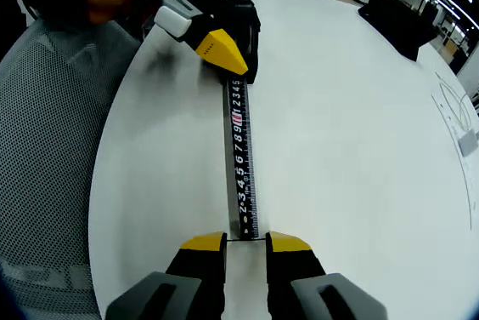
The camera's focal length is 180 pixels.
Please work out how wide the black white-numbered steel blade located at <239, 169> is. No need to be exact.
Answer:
0.02 m
